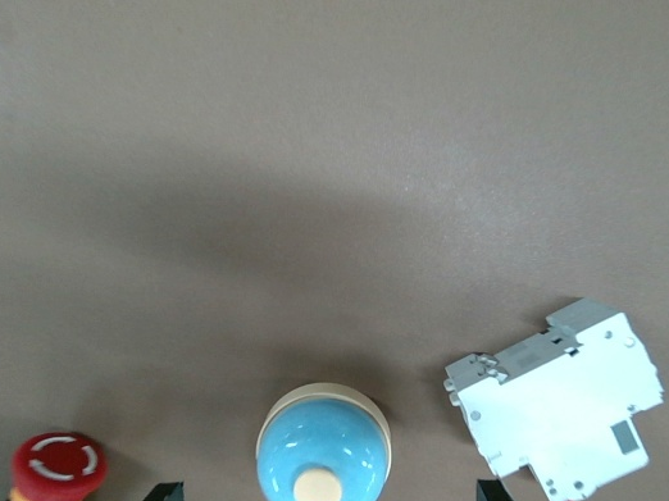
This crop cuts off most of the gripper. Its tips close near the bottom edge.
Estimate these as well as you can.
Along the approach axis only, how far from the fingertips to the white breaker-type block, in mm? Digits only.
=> 38
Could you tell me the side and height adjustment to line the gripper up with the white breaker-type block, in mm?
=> right: 86; up: 17
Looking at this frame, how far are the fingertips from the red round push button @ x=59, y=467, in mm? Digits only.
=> 137
